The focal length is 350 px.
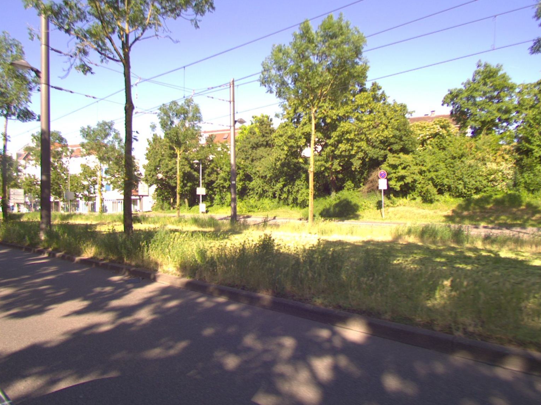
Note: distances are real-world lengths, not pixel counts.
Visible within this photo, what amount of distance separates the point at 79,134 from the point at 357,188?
2342cm

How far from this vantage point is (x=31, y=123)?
52.8 ft

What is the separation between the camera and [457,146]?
2527cm

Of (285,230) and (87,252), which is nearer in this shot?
(87,252)

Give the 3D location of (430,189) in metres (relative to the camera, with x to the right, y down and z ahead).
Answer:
(10.59, -0.86, 23.80)

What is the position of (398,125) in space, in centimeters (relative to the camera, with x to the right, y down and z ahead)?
(954, -562, 2671)

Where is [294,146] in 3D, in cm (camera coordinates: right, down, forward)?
(206, -472, 3023)

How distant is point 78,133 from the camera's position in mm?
27653

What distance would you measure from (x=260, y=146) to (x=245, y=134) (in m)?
6.71

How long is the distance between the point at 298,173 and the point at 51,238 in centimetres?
2779

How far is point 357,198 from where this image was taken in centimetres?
2921

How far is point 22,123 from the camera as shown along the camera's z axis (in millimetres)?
15868

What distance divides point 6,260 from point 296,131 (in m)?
23.3

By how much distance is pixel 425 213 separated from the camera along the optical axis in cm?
2411

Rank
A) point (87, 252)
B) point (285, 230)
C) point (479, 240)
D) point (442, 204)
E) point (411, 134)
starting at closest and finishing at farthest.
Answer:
point (87, 252) → point (479, 240) → point (285, 230) → point (442, 204) → point (411, 134)

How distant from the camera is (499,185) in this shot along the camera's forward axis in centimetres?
2304

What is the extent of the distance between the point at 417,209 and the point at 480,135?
32.8 ft

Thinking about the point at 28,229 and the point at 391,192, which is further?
the point at 391,192

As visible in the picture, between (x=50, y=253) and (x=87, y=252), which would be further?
(x=50, y=253)

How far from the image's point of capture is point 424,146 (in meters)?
28.1

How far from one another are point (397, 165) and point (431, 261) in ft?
62.1

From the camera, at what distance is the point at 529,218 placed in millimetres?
20059

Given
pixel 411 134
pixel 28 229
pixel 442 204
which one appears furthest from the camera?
pixel 411 134
